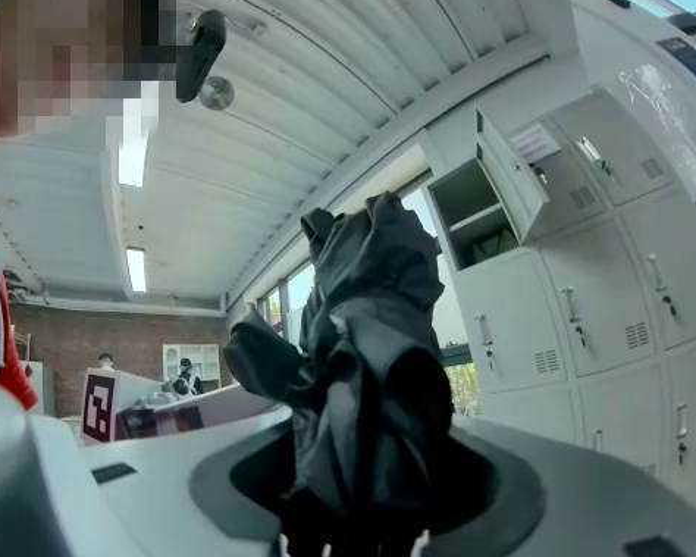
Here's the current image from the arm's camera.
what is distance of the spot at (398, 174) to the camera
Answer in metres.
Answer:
1.760
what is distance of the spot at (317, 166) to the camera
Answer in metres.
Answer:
1.957
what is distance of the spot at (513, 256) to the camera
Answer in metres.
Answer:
0.602
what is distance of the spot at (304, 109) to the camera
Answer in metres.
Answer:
1.444
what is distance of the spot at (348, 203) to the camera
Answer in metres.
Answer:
2.032
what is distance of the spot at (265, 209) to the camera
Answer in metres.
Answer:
2.342
